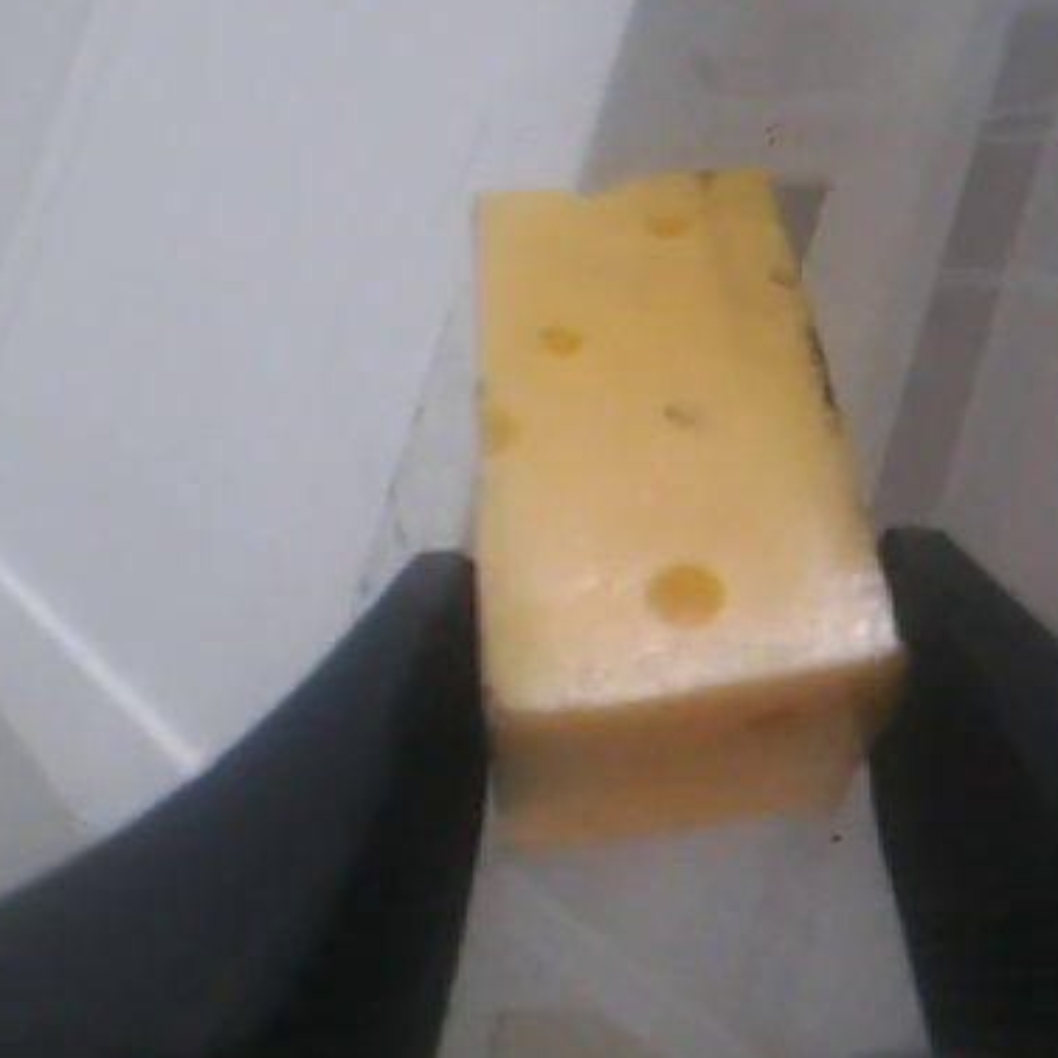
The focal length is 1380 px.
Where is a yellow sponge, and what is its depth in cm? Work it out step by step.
Pixel: (665, 499)
Edges: (472, 528), (855, 480)
Apparent size = sqrt((855 - 472)**2 + (528 - 480)**2) = 386 px
Physical size ~ 3.1 cm
Depth = focal length * physical size / apparent size = 1380 * 3.1 / 386 = 11.1 cm
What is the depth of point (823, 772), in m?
0.092
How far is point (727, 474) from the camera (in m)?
0.113
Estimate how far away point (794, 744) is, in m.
0.103
